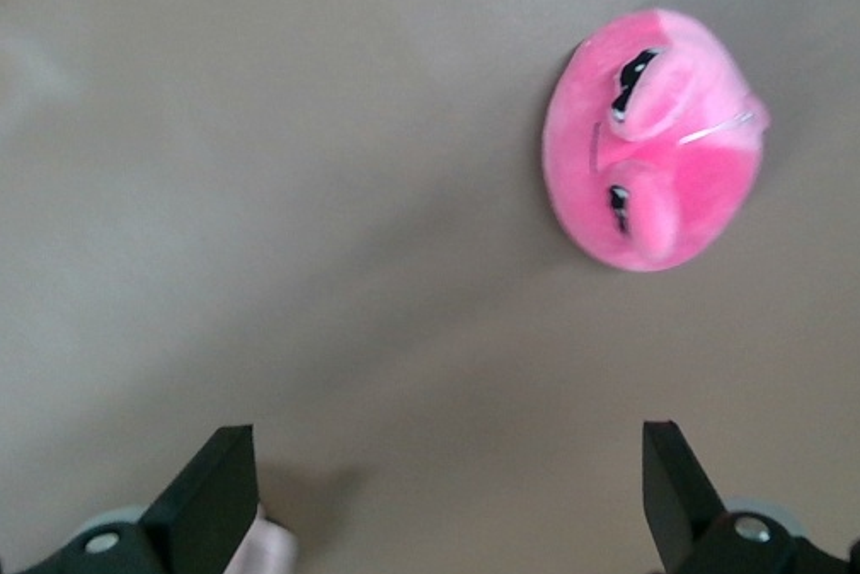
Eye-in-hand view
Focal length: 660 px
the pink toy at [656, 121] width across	15.5 cm
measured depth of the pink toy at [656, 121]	37.7 cm
